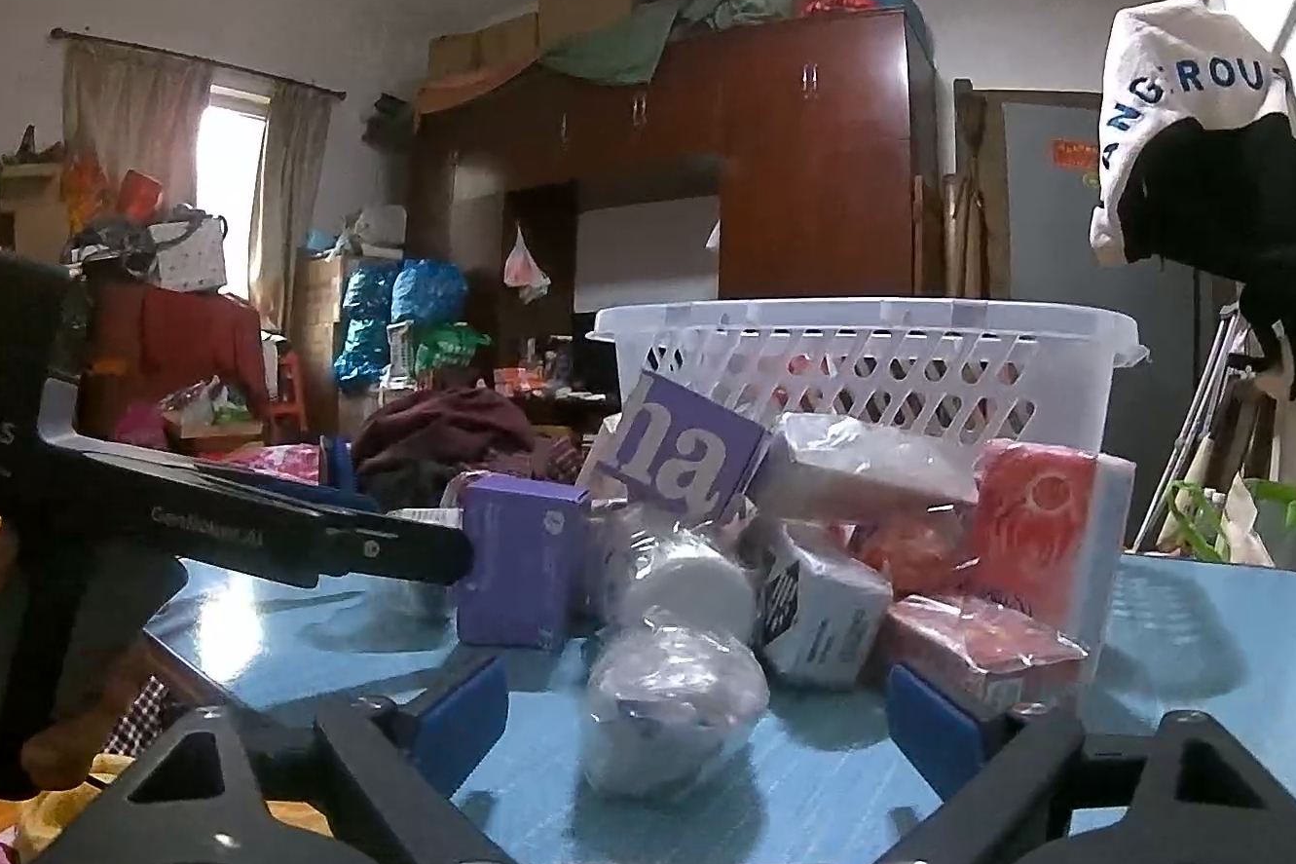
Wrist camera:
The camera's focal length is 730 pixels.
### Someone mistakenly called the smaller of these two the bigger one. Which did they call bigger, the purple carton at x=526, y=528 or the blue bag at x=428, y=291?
the purple carton

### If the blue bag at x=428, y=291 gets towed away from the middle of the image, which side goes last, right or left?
right

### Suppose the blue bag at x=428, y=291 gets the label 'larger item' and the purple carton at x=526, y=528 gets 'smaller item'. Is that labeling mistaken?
no

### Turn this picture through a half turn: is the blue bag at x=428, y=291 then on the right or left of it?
right

